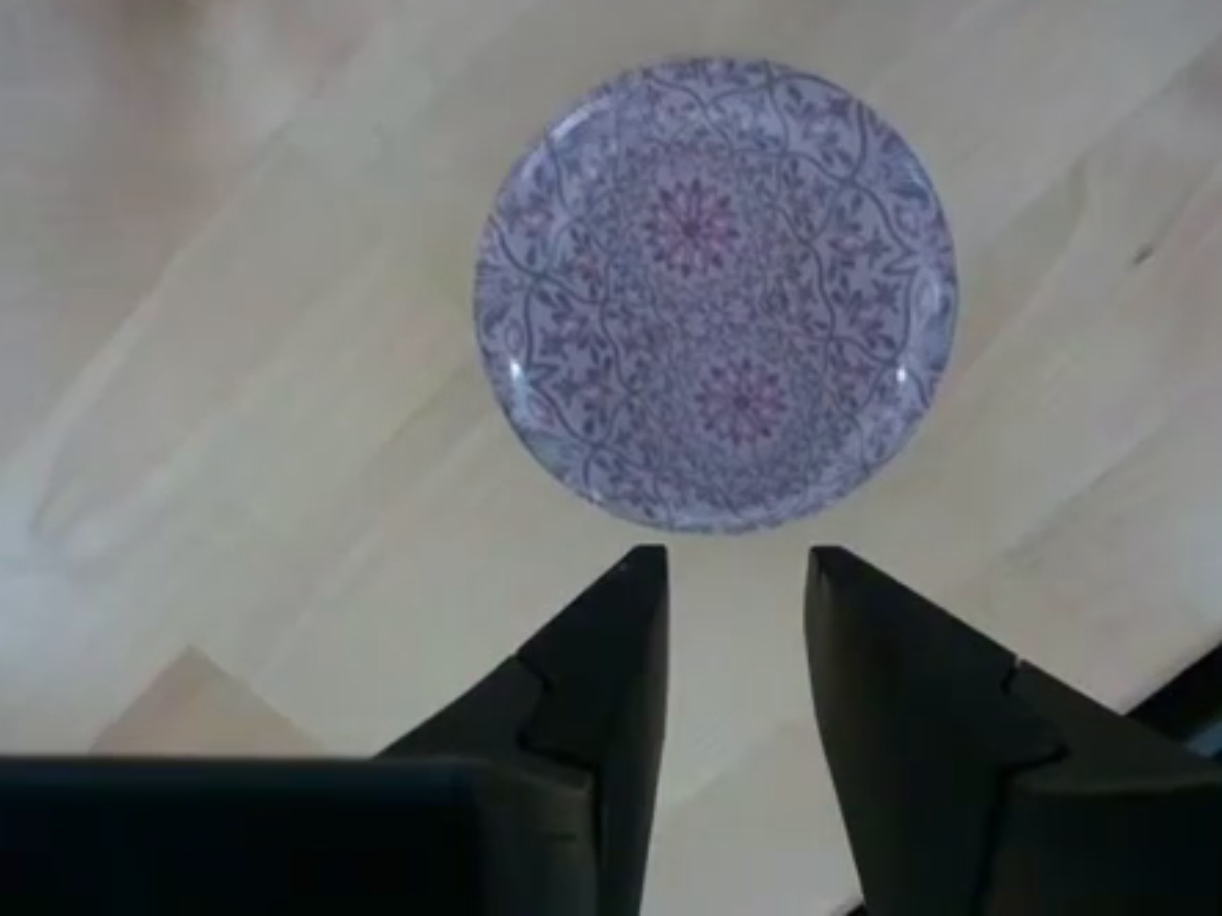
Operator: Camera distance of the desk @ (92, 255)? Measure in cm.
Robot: Approximately 15.4 centimetres.
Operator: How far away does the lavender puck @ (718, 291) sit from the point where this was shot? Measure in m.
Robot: I'd say 0.118 metres.
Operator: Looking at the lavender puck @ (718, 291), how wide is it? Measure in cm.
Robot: Just about 6.3 centimetres.
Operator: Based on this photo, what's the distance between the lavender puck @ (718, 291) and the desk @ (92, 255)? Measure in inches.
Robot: approx 4.5 inches
